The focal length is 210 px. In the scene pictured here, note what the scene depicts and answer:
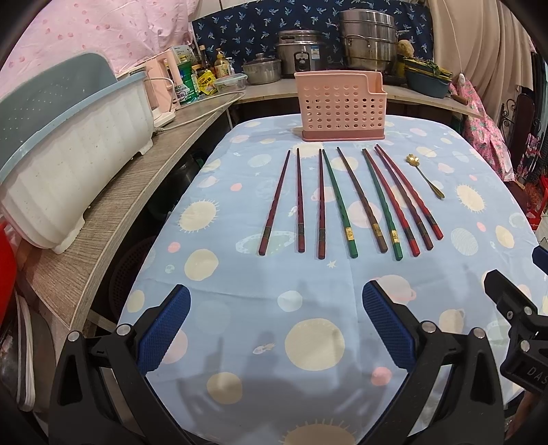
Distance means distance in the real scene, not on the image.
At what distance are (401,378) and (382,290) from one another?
123 millimetres

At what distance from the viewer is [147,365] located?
5.7cm

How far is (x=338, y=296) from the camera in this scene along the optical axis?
0.19 meters

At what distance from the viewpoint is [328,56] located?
946 mm

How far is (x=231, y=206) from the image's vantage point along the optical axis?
31.3 cm

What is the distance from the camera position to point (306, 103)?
363mm

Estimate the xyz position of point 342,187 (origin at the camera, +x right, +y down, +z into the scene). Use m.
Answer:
(0.101, -0.051, 0.302)

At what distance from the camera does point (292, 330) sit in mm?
179

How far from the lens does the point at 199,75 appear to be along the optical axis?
83.4cm

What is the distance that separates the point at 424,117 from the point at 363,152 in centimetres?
68.8

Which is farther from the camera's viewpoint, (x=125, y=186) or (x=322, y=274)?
(x=125, y=186)

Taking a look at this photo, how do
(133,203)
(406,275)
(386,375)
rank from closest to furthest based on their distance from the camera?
(386,375), (406,275), (133,203)

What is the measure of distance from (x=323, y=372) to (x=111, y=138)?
449 mm

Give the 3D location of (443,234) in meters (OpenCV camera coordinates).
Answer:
(0.223, 0.016, 0.212)

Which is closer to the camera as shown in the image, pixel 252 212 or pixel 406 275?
pixel 406 275

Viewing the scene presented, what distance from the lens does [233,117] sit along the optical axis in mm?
806

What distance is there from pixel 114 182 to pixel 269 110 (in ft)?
2.10

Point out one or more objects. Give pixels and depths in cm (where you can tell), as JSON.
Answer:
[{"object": "gold spoon", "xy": [425, 176], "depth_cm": 29.1}, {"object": "white dish rack", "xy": [69, 164]}, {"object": "blue cloth", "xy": [240, 342], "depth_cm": 17.7}, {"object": "pink holder", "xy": [341, 106], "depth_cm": 35.4}]
